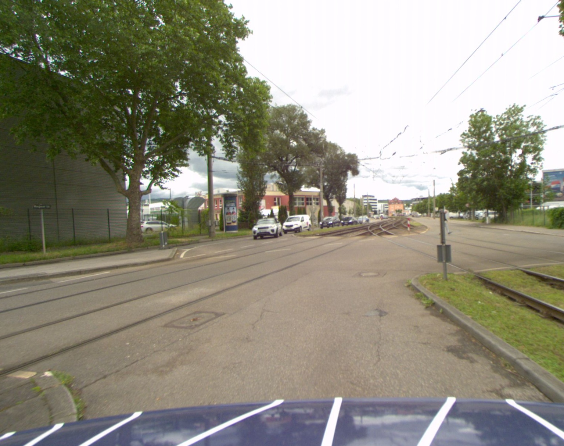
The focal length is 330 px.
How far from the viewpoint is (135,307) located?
737cm

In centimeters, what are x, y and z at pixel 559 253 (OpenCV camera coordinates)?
(916, 100, 955)

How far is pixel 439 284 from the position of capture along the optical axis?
20.0 ft

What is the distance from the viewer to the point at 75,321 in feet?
22.0

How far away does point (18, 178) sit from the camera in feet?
83.3

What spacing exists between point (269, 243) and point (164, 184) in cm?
1220

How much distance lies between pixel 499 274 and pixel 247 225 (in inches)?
1619

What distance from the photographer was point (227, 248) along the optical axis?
19750 mm

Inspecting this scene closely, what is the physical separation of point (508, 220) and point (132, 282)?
122ft

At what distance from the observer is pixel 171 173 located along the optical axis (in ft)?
106

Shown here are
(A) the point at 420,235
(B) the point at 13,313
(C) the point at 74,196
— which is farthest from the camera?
(C) the point at 74,196

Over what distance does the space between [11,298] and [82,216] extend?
21.6 metres

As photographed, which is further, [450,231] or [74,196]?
[74,196]

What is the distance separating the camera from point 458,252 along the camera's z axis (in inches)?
432

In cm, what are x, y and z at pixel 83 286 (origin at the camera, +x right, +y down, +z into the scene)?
(-526, 175, 1026)

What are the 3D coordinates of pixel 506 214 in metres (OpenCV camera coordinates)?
(28.47, -1.08, 37.94)

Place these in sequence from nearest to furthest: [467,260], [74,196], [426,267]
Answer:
[426,267] < [467,260] < [74,196]

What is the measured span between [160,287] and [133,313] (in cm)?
236

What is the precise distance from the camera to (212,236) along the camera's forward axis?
3243 centimetres

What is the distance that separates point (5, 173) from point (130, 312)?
23.2 metres

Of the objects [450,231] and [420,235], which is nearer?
[420,235]

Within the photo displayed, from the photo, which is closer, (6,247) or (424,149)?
(6,247)

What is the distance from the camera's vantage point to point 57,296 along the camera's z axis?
29.4 feet
